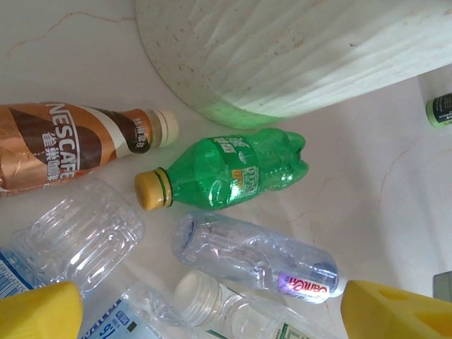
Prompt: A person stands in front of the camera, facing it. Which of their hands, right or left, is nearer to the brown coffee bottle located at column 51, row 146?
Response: right

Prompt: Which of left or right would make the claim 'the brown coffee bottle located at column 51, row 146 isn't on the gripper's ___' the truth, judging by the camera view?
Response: right

